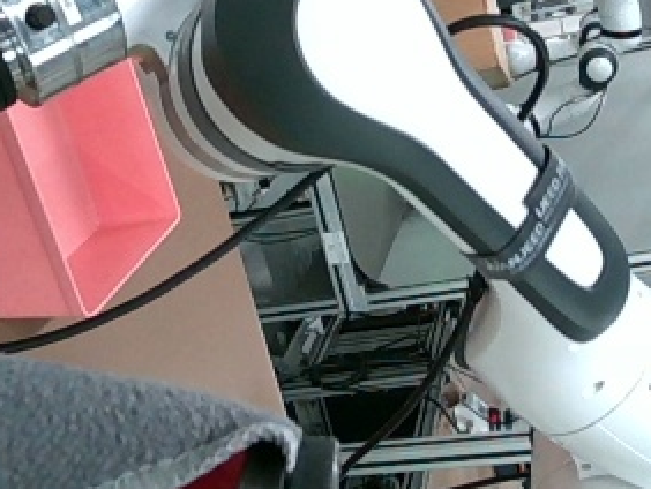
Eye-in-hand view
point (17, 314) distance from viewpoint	35 in.
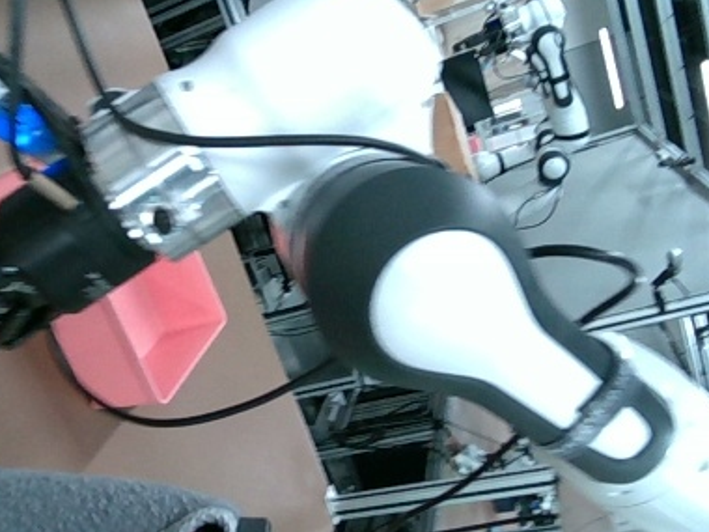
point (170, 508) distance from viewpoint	6 in.
